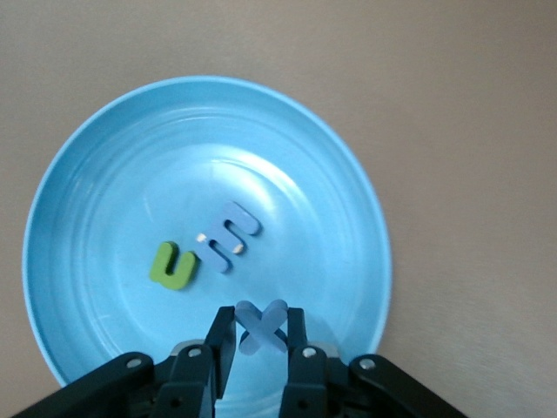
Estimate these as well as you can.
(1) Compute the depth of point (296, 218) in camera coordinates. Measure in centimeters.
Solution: 18.5 centimeters.
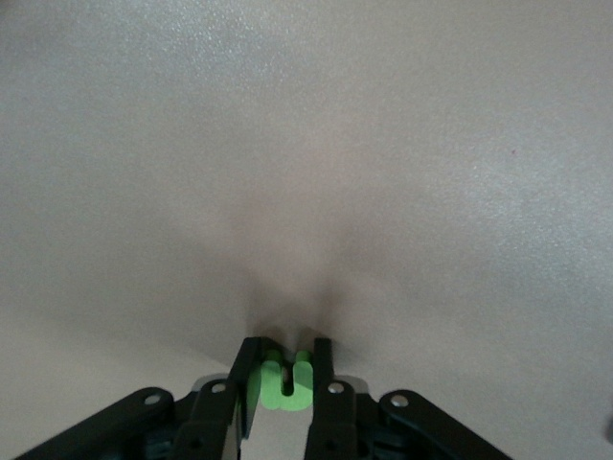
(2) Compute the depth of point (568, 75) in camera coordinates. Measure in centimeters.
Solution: 12.2 centimeters.
